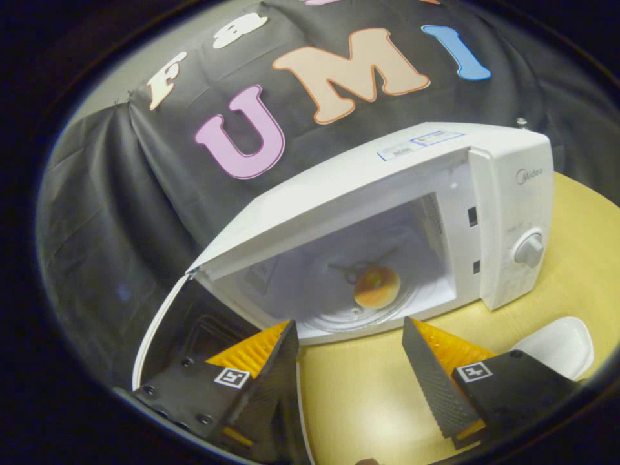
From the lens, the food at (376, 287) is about 317 mm away.
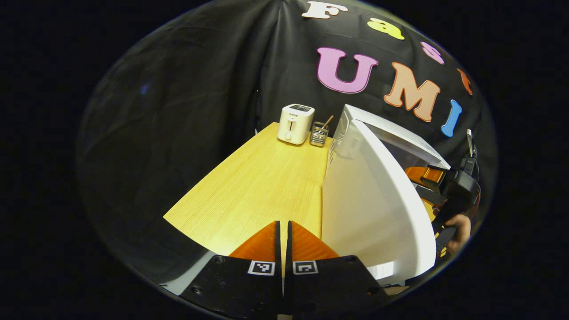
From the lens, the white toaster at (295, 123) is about 560 mm away.
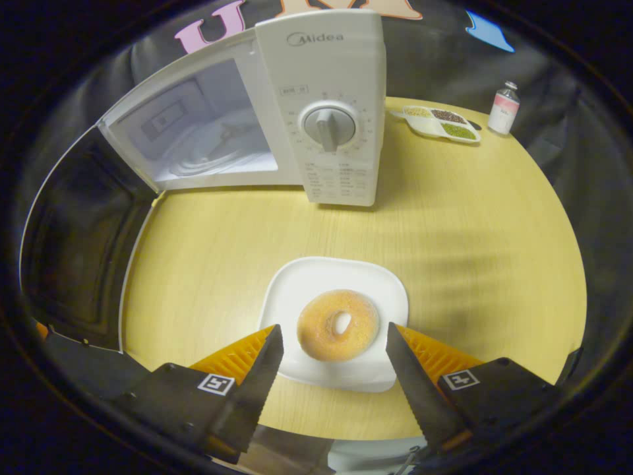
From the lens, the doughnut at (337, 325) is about 183 mm away.
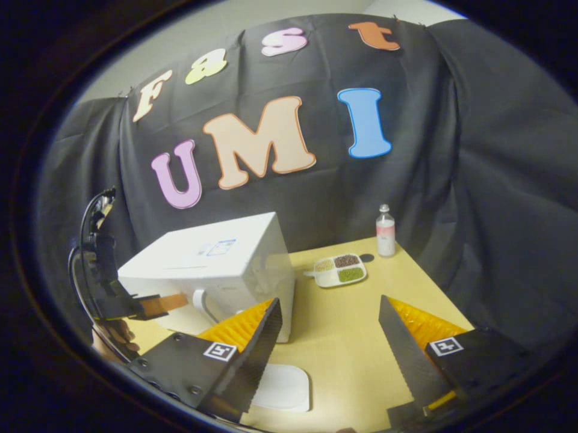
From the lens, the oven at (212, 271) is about 295 mm away.
